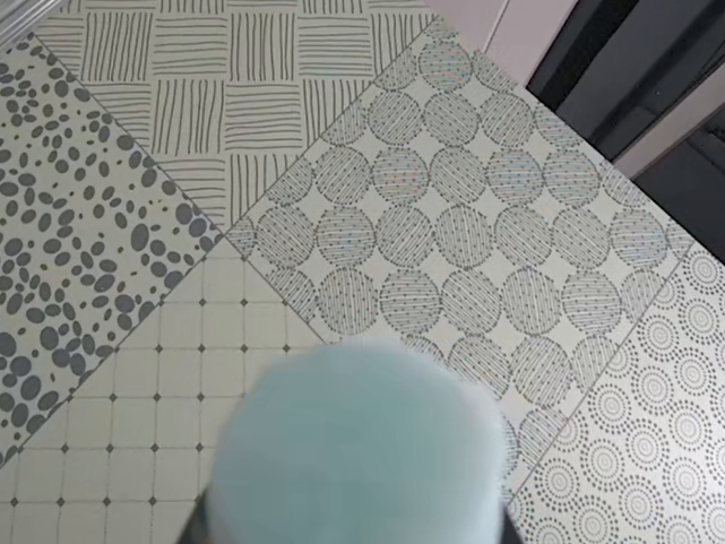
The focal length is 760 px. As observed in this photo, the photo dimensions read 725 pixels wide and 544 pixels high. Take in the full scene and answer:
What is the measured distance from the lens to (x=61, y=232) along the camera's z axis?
2.587 ft

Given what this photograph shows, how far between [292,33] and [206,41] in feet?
0.328

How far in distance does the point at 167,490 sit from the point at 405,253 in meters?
0.305

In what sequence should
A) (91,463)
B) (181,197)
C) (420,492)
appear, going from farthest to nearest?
(181,197), (91,463), (420,492)

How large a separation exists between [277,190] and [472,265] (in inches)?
8.54

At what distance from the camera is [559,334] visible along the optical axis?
0.808 m

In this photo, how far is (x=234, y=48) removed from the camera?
84.8 centimetres

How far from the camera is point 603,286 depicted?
2.699 ft

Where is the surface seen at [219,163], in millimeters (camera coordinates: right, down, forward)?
(-155, -113, 816)

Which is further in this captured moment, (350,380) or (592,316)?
(592,316)

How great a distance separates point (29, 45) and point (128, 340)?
1.124ft

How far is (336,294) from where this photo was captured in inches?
31.31

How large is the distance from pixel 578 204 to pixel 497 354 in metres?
0.179

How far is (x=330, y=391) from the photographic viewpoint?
70mm

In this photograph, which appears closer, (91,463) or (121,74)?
(91,463)

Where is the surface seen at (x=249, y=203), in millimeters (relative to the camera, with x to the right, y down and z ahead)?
(-120, -72, 807)

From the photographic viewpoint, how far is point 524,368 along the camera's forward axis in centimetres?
79.9

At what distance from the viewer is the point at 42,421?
2.457 ft

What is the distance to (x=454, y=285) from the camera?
31.85 inches

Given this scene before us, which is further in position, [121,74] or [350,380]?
[121,74]

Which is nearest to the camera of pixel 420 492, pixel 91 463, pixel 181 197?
pixel 420 492

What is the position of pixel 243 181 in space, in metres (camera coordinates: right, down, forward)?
(-0.128, -0.094, 0.813)

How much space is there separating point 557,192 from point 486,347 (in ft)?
0.581
